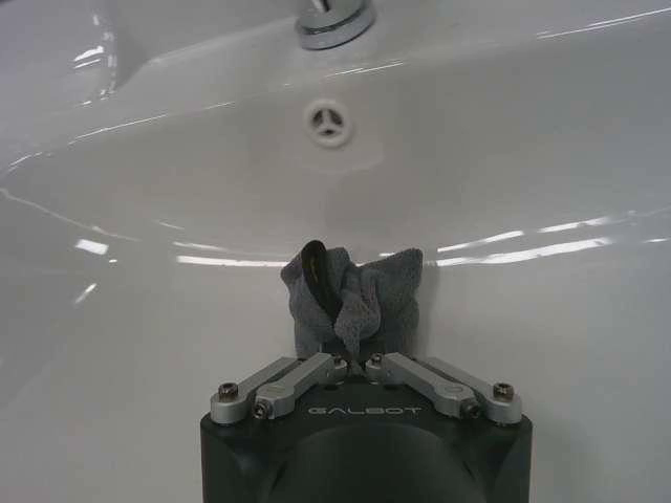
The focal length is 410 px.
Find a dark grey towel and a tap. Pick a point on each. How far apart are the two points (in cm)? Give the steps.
Dark grey towel: pixel (375, 290), depth: about 21.3 cm
Tap: pixel (329, 23), depth: about 23.2 cm
Difference across the image: about 15.3 cm
Depth difference = 23.2 - 21.3 = 1.9 cm
Distance = sqrt(difference across the image^2 + depth difference^2) = sqrt(15.3^2 + 1.9^2) = 15.4 cm
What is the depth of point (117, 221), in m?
0.310
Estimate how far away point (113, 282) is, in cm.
30.5
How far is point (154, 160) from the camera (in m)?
0.281
